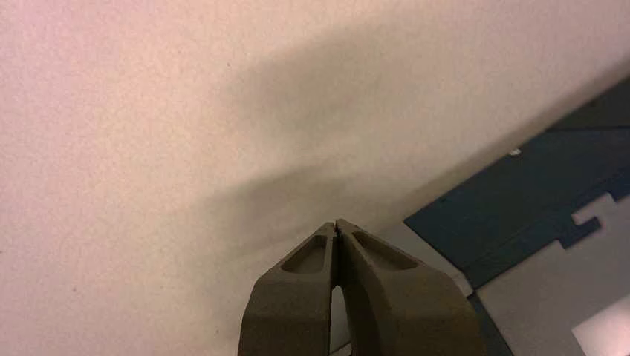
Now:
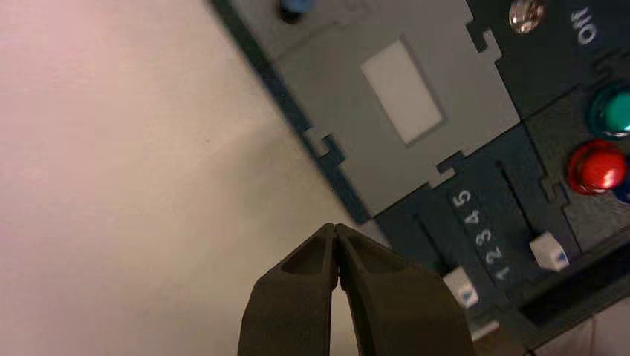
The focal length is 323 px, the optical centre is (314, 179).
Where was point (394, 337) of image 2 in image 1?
on the gripper
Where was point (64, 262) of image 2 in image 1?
out of view
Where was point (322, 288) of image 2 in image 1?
on the gripper
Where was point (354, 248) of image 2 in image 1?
on the gripper
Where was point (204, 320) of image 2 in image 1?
out of view
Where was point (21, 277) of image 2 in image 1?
out of view
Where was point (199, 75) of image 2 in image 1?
hidden
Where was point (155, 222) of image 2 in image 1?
out of view
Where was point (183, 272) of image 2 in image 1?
out of view
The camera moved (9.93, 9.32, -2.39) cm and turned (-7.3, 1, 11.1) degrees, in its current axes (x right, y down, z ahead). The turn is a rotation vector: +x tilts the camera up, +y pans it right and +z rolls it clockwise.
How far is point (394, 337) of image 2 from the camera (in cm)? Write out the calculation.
In image 1: it moves with the camera, so can't triangulate
Estimated depth ≈ 7.0 cm
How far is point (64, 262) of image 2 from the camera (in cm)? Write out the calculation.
In image 1: out of view, so can't triangulate
Estimated depth ≈ 26.9 cm
